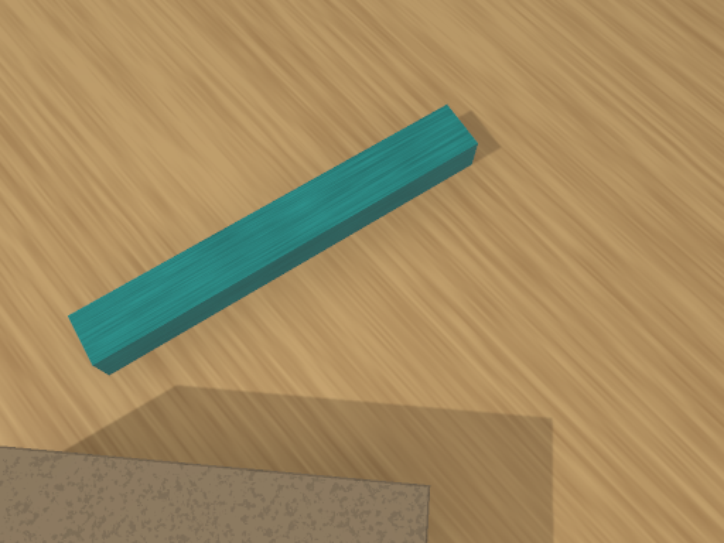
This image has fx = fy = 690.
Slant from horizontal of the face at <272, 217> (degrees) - 0°
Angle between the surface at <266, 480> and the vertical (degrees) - 89°
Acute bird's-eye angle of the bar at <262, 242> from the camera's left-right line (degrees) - 32°
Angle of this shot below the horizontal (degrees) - 70°
